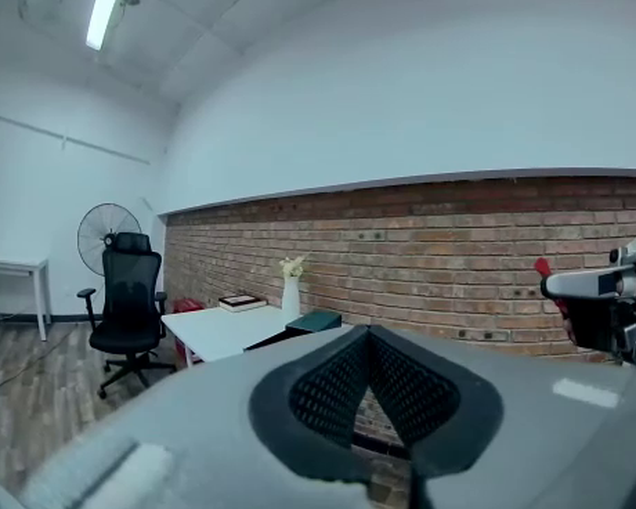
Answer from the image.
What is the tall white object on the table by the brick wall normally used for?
Holding flowers
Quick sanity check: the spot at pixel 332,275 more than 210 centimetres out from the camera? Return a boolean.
False
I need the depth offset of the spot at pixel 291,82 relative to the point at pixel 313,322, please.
~25.8 centimetres.
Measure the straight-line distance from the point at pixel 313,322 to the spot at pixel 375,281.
~33.5 centimetres.
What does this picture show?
A wide-angle view of a room with a brick and white wall, a black office chair, a large fan and white tables, with dark gripper fingers in the foreground.
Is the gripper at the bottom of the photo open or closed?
Closed, with its tips together
